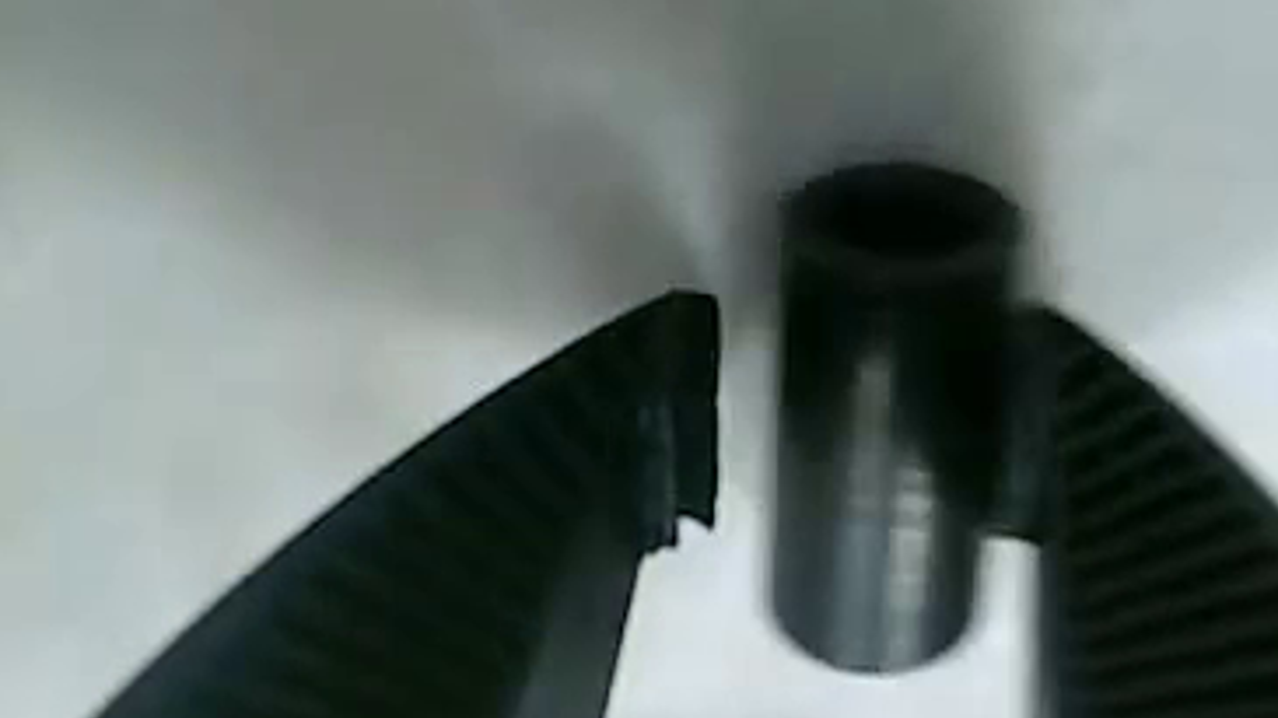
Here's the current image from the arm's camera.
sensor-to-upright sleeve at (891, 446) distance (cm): 11
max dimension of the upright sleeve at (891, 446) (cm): 4
